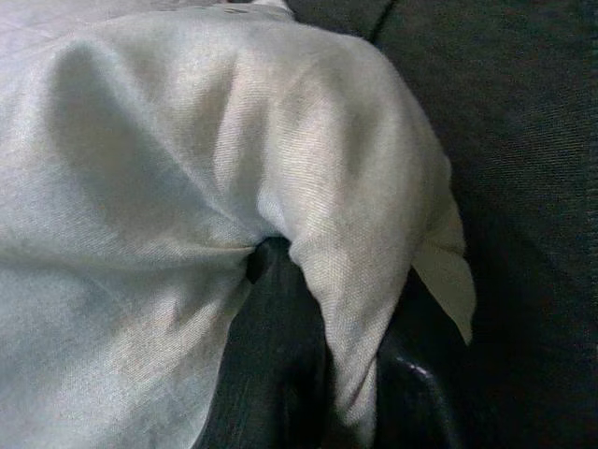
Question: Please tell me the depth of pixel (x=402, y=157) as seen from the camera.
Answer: ~65 millimeters

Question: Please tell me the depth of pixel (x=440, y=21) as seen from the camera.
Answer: ~218 millimeters

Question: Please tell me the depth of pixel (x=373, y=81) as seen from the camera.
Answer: ~71 millimeters

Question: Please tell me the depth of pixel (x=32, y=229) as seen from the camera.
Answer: ~72 millimeters

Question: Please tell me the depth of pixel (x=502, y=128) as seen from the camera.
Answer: ~189 millimeters

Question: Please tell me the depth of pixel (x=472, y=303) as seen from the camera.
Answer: ~111 millimeters

